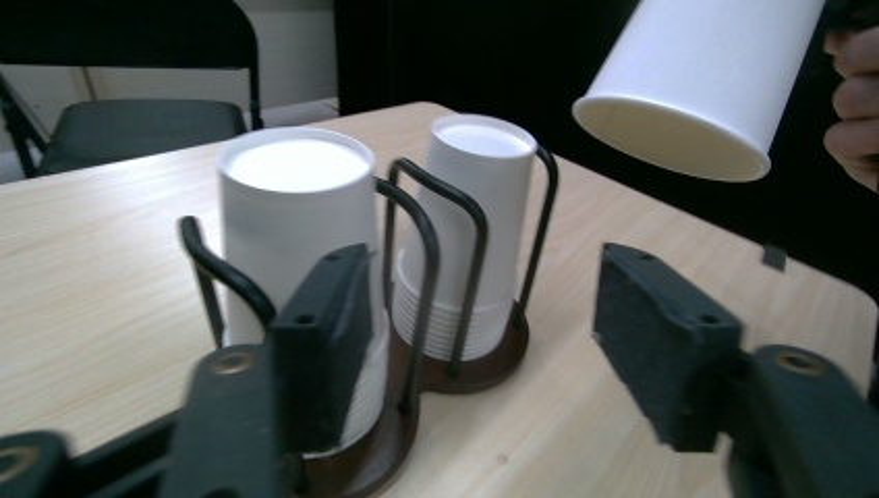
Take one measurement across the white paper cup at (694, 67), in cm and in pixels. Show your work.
Actual size ≈ 6.5 cm
Endpoints: (616, 42), (786, 98)
Size in the image = sqrt((786 - 616)^2 + (98 - 42)^2) = 179 px
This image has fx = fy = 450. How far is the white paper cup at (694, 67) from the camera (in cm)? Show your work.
Depth = focal length * actual size / size in the image = 450 * 6.5 / 179 = 16.3 cm
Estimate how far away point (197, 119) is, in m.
1.076
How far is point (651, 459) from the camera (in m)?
0.251
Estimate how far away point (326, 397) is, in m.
0.075
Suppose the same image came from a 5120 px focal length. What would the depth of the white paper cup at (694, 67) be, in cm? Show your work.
Depth = focal length * actual size / size in the image = 5120 * 6.5 / 179 = 185.9 cm
